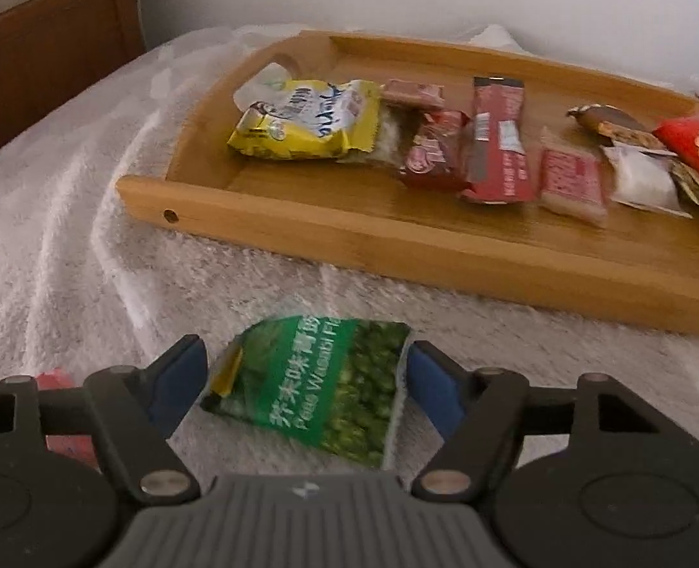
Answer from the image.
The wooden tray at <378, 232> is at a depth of 182 mm.
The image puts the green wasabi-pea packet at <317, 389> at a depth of 148 mm.
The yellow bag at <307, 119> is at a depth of 235 mm.
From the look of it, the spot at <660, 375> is 161 mm from the camera.
